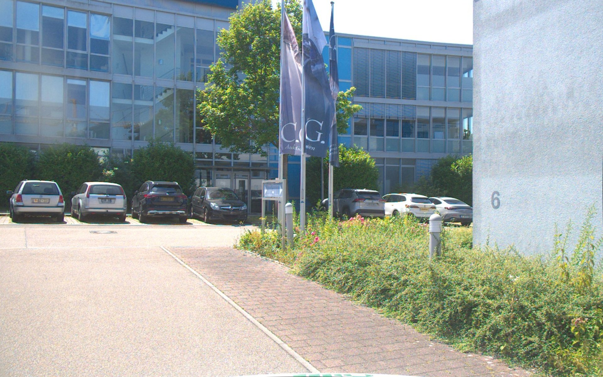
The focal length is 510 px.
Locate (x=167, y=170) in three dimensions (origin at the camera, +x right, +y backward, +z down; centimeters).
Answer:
(-717, -2610, -73)

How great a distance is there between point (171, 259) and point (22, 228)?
8735 millimetres

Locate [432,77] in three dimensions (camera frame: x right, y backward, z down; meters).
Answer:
(9.15, -36.68, -7.44)

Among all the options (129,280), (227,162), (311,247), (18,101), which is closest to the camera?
(129,280)

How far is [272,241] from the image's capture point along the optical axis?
40.2 feet

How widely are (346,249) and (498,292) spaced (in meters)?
3.20

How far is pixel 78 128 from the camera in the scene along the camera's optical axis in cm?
2835

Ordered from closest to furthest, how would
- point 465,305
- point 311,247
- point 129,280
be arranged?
point 465,305, point 129,280, point 311,247

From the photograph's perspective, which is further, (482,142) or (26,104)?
(26,104)

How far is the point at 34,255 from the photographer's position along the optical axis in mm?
10575

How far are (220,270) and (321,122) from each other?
4100mm

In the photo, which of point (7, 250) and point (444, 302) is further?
point (7, 250)

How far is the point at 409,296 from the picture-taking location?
238 inches

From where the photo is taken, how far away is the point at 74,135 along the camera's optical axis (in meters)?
28.3

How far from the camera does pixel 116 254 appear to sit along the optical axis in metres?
10.9

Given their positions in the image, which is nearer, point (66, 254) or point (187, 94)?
point (66, 254)

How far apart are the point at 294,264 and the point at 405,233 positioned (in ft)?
8.98

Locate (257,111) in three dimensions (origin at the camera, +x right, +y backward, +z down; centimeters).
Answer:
(-236, -2440, -340)

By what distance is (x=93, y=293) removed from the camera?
7.12m

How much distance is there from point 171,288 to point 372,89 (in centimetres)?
2984

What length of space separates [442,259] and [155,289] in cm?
409

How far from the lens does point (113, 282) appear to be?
26.2 feet

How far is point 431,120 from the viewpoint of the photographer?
120ft
